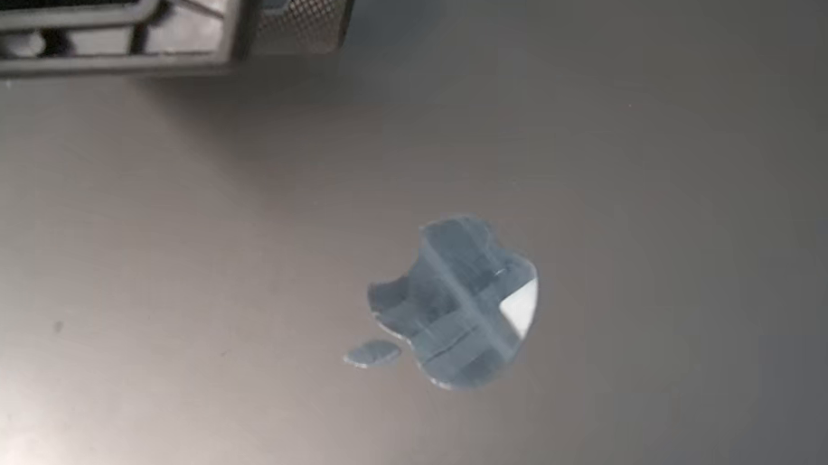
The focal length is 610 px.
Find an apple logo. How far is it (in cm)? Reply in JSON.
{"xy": [458, 305], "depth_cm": 11.6}
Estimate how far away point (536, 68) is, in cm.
13.2
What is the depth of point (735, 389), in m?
0.096
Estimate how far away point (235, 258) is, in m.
0.132
